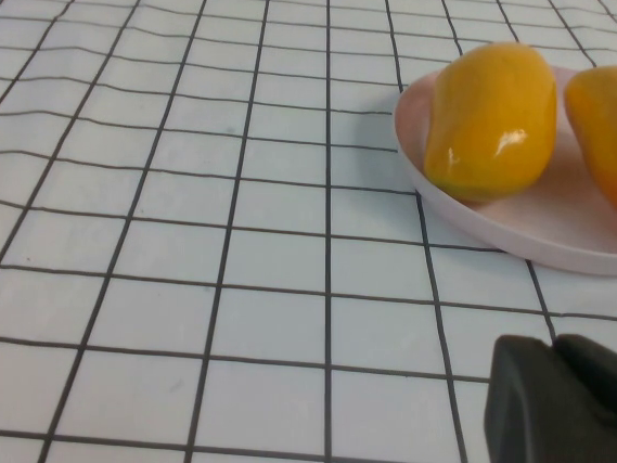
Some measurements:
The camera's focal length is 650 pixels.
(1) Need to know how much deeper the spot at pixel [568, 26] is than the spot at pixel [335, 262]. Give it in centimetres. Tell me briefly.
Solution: 23.2 centimeters farther.
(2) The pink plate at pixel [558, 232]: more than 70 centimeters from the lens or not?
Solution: No
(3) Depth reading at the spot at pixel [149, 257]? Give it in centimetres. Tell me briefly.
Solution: Close to 30.3 centimeters.
